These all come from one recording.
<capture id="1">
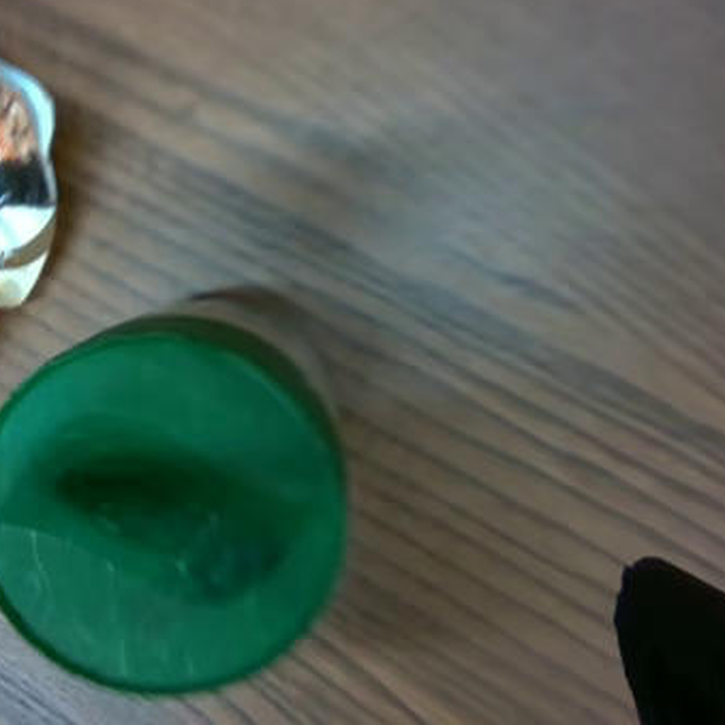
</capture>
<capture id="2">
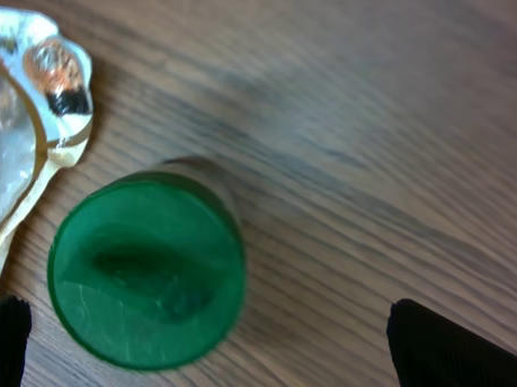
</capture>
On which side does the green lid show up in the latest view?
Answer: left
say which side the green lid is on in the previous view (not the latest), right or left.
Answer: left
